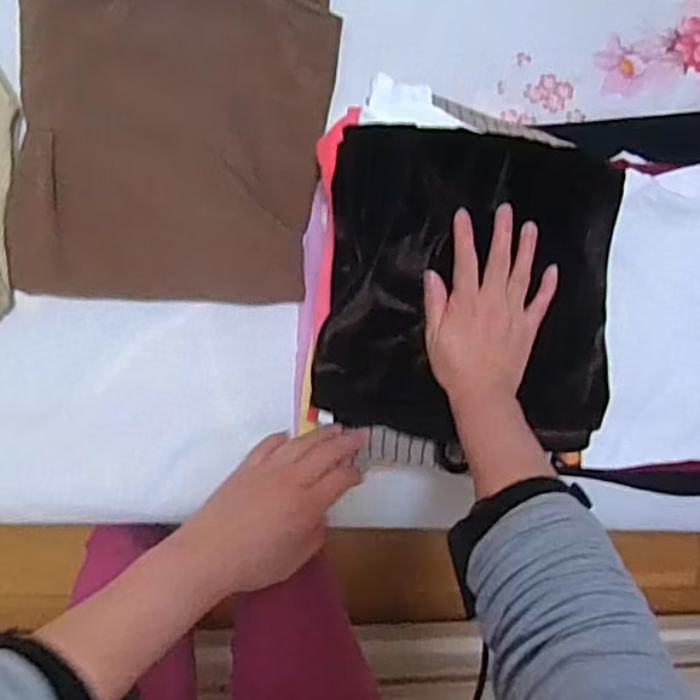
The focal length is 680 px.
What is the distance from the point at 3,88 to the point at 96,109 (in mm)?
96

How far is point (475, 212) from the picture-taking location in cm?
57.3

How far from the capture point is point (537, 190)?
0.566 m

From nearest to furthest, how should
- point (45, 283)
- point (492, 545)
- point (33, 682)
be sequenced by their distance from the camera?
point (33, 682)
point (492, 545)
point (45, 283)

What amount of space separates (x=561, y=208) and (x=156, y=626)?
43.7 centimetres

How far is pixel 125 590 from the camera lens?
0.418 meters

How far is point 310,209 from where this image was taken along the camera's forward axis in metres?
0.690

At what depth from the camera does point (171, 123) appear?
65.1cm

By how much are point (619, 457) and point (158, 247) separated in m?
0.523

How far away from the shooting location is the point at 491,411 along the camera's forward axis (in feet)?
1.731

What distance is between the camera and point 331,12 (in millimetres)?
676

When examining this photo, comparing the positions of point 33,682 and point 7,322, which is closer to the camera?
point 33,682

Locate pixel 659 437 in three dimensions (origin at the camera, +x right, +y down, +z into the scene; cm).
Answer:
(33.6, 9.2, 71.3)

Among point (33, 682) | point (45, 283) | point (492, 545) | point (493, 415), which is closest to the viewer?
point (33, 682)

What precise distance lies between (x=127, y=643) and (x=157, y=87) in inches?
18.88

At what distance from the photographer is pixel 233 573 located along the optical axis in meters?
0.452

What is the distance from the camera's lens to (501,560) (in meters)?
0.426

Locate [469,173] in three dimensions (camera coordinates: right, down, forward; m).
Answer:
(0.104, -0.151, 0.563)

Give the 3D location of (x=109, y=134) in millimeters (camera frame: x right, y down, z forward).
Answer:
(-222, -204, 647)

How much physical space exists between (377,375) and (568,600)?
0.252m

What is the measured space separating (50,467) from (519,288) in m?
0.491

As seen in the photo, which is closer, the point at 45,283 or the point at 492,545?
the point at 492,545
